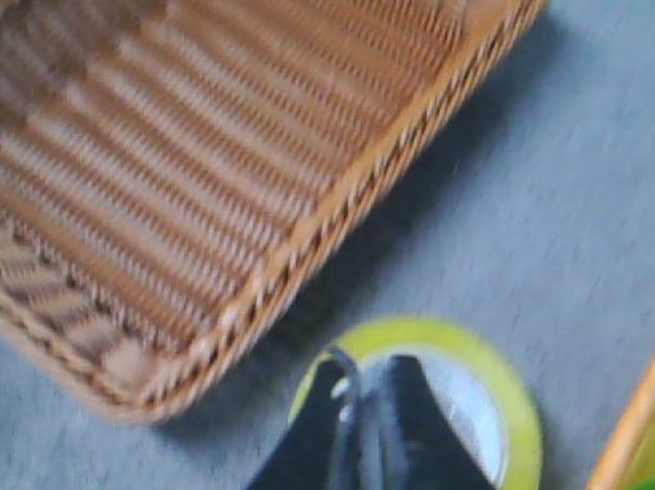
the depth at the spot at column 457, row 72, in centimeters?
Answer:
39.9
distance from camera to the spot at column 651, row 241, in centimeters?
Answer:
43.3
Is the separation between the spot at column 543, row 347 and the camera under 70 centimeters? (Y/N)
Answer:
Y
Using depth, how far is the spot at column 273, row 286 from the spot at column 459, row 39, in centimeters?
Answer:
22.5
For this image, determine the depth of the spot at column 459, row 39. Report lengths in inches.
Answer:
19.0
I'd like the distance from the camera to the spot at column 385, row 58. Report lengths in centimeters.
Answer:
47.7
